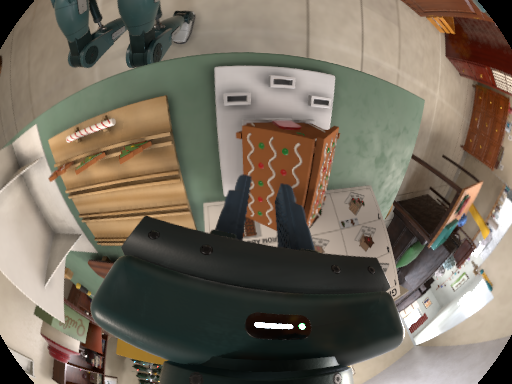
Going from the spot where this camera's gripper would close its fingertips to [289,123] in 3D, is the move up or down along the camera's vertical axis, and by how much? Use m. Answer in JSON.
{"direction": "up", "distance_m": 0.096}

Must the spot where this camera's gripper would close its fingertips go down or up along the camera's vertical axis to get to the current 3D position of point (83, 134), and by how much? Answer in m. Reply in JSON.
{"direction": "up", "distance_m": 0.098}

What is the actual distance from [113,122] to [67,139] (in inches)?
4.88

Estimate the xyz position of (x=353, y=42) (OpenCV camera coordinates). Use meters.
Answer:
(0.628, -0.964, 0.722)

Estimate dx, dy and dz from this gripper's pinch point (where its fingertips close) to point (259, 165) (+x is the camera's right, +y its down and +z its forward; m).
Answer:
(-0.002, -0.029, 0.055)

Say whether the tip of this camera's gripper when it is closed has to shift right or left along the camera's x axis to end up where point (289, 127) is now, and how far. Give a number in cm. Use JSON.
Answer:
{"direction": "right", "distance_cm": 3.7}

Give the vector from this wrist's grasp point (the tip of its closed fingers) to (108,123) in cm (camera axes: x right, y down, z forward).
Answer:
(-24.2, -10.7, 4.5)

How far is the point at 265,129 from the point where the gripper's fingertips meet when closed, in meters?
0.072

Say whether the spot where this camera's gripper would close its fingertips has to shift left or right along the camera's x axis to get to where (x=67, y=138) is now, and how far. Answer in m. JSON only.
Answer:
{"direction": "left", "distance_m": 0.356}

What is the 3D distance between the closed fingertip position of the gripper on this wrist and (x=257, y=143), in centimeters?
7.0

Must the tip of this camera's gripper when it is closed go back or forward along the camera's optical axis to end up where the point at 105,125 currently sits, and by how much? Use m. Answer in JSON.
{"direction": "forward", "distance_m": 0.045}

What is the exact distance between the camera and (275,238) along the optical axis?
0.326 meters

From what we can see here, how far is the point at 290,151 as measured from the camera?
0.177 m

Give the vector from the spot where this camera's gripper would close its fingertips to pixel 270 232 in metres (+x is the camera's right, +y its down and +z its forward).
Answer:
(0.021, 0.079, 0.178)

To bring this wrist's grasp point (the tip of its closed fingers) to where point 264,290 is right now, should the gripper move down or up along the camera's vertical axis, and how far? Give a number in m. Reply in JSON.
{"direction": "down", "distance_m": 0.034}

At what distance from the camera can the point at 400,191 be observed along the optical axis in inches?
62.86

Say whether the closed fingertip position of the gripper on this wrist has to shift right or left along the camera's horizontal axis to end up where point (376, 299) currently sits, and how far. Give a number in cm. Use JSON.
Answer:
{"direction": "right", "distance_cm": 4.0}

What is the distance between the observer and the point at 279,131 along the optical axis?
17.6 centimetres
